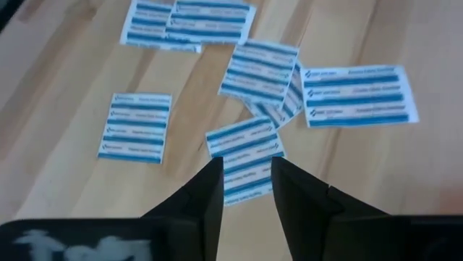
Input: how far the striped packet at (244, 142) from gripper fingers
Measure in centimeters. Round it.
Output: Looks like 9 cm.
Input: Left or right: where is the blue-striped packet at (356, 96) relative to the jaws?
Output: Right, I think.
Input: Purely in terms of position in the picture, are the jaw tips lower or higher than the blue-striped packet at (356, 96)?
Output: In the picture, the jaw tips appear lower than the blue-striped packet at (356, 96).
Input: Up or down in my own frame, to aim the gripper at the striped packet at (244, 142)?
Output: It's down in the gripper's frame.
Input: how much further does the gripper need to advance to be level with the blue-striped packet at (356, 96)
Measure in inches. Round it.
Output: Roughly 4 in ahead of the tips.
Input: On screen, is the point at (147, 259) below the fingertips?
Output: Yes.
